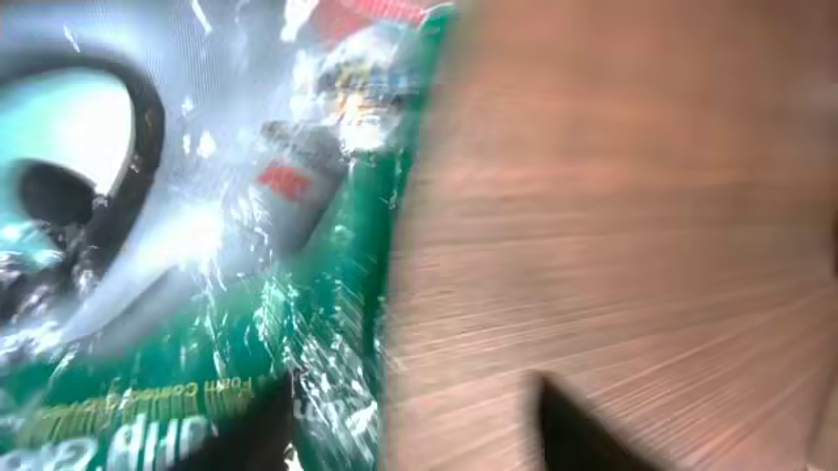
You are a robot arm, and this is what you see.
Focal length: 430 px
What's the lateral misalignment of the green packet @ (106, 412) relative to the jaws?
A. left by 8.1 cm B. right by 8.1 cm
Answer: A
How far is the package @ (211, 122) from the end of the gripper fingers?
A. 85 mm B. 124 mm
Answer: A
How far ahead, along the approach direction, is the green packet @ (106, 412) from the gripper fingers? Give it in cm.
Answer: 0.8 cm
